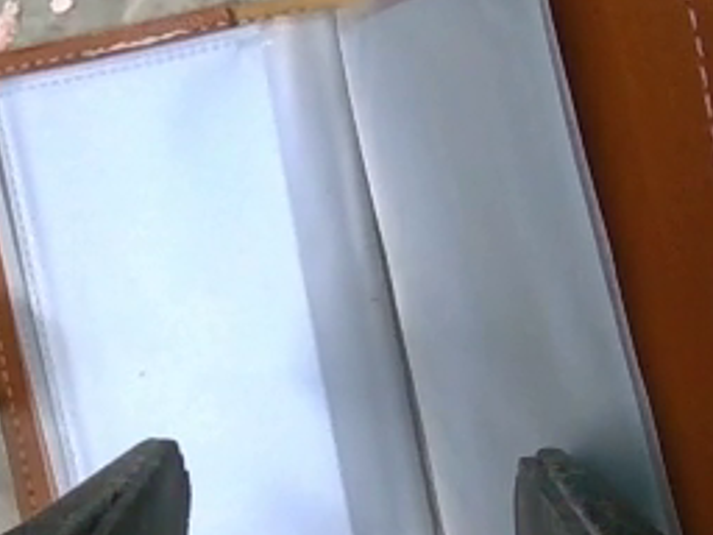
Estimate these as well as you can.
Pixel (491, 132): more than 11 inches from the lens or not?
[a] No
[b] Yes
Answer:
a
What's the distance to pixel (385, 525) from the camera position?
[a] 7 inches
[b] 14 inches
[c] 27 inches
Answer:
a
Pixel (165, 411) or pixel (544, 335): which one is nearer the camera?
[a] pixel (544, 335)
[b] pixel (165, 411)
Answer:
a
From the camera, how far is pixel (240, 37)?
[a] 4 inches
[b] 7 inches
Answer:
b
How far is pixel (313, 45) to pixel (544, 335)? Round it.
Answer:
2 inches
